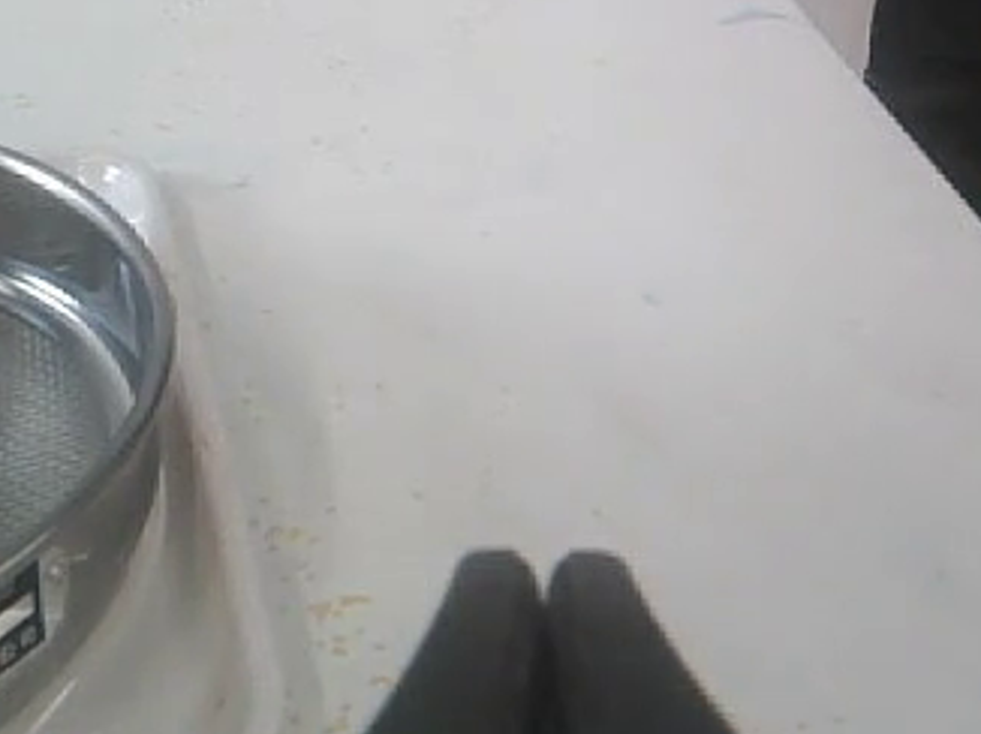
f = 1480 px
Prompt: What is the Euclidean distance from the gripper fingertips to the white tray @ x=206, y=666 (centimeters)? Digits only.
Response: 22.2

Prompt: How far ahead of your fingertips is the sieve @ x=103, y=368, counting only the way the gripper faces (centimeters)? Digits only.
Response: 26.1

Prompt: Left or right of the claw is the sieve @ x=103, y=368?
Response: left

